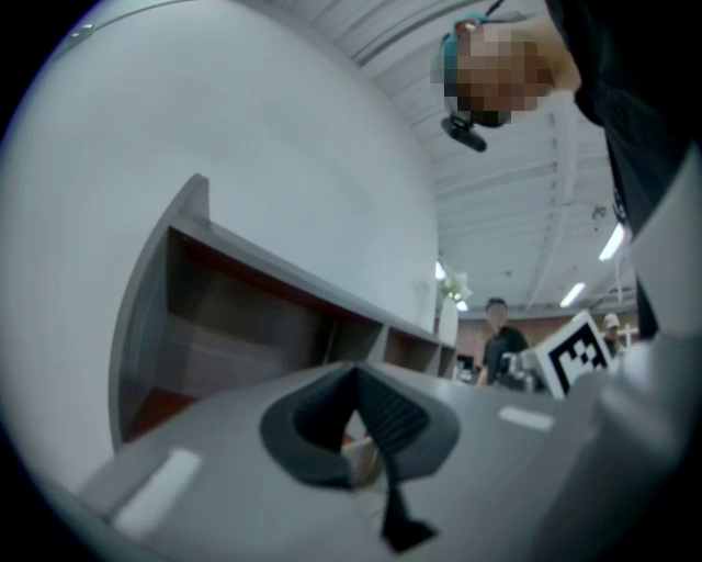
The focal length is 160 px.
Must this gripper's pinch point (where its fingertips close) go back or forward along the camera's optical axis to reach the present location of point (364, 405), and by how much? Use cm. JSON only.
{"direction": "back", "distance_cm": 1.9}

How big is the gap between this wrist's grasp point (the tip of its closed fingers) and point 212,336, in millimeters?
236

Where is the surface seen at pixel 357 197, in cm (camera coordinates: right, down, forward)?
(1.3, -24.7, 45.5)

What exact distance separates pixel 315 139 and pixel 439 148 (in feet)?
4.70

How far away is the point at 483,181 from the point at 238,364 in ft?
7.12

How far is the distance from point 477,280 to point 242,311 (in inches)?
162.55

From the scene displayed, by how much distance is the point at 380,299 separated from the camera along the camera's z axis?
19.06 inches

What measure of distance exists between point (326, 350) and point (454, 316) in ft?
1.79

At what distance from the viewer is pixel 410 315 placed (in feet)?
2.03

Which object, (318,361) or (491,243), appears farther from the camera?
(491,243)

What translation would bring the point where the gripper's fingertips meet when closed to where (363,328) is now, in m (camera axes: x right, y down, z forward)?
(0.012, 0.033, 0.181)

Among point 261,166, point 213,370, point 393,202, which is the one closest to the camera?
point 213,370

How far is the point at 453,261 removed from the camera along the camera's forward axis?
9.116ft

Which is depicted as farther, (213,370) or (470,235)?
(470,235)

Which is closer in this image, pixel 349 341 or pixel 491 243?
pixel 349 341

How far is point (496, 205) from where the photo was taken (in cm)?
145.1

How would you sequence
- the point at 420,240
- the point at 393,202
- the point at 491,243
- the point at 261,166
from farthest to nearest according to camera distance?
the point at 491,243 > the point at 420,240 > the point at 393,202 > the point at 261,166

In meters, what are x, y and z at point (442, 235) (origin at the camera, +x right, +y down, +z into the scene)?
(1.329, -0.671, 2.222)

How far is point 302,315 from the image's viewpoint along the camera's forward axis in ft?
1.01

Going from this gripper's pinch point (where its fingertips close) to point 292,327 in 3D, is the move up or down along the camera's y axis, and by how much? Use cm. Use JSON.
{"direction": "down", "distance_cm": 3.4}

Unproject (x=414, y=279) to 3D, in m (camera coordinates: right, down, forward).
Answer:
(0.256, -0.006, 0.665)

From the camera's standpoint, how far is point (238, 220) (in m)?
0.24

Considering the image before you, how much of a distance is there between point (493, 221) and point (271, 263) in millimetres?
2515

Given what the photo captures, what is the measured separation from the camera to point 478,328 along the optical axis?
4.73 metres

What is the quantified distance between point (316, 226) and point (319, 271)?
0.10 m

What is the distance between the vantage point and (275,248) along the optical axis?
0.924ft

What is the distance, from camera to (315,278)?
0.32m
